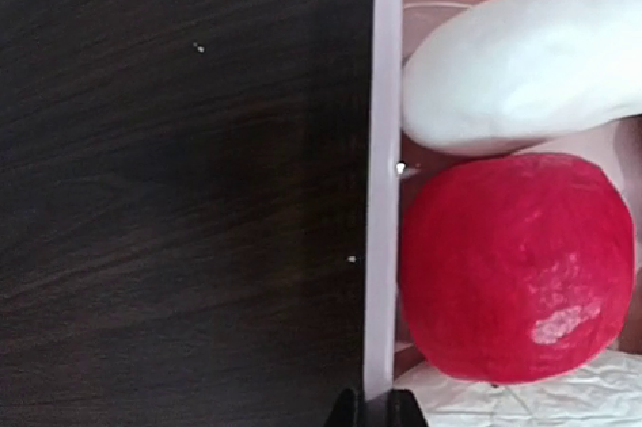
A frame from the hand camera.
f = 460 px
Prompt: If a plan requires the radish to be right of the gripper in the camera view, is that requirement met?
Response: Yes.

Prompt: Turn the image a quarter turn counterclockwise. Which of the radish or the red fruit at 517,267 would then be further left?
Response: The radish.

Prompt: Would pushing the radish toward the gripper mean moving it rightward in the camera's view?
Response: No.

